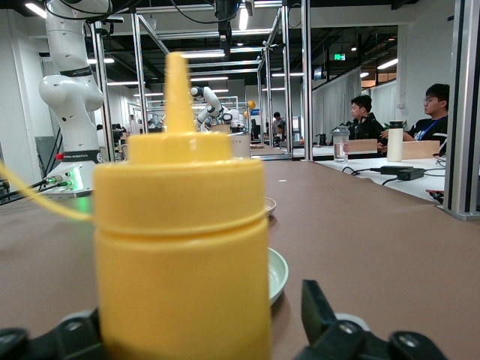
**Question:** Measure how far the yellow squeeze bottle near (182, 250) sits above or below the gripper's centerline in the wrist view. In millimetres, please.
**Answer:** up 47

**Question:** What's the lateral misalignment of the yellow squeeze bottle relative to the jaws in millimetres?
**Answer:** left 8

